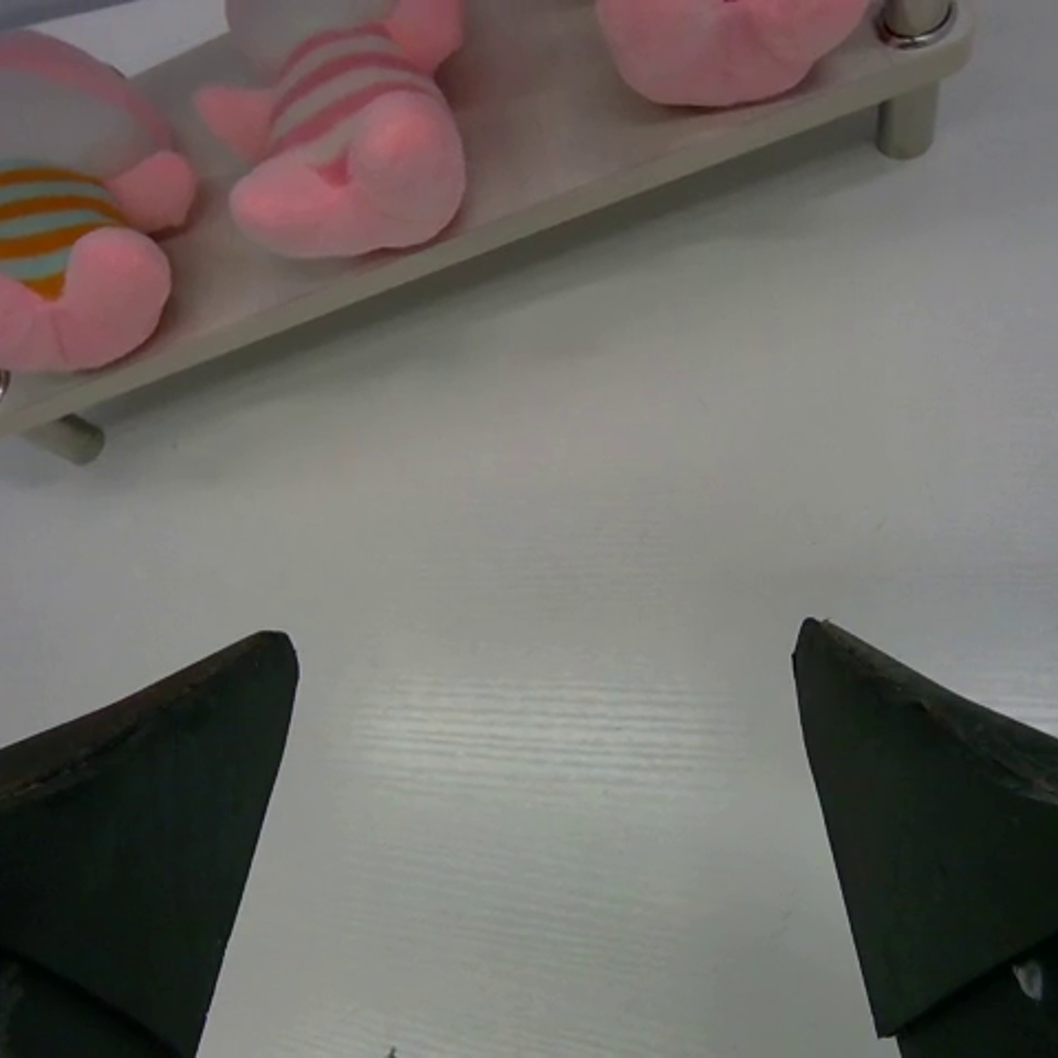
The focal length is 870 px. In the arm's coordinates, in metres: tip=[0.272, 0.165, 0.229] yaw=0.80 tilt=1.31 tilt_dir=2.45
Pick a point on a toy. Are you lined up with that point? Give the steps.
Toy: at (42, 166)
Spot straight below the gripper: (728, 798)
Offset right in the image ≈ -0.255 m
Offset up in the image ≈ 0.261 m
Image right, in the arm's axes = (cos(yaw), sin(yaw)) = (cos(0.80), sin(0.80)) = (0.697, 0.717)
Image up, in the arm's axes = (-sin(yaw), cos(yaw)) = (-0.717, 0.697)
Move = offset right × image right + offset up × image up = -0.255 × (0.697, 0.717) + 0.261 × (-0.717, 0.697) = (-0.365, -0.001) m
New position = tip + move = (0.272, 0.165) + (-0.365, -0.001) = (-0.093, 0.164) m
Length of the move = √((-0.365)² + (-0.001)²) = 0.365 m
Lined up (within 0.02 m)? 0.365 ≥ 0.02, so no
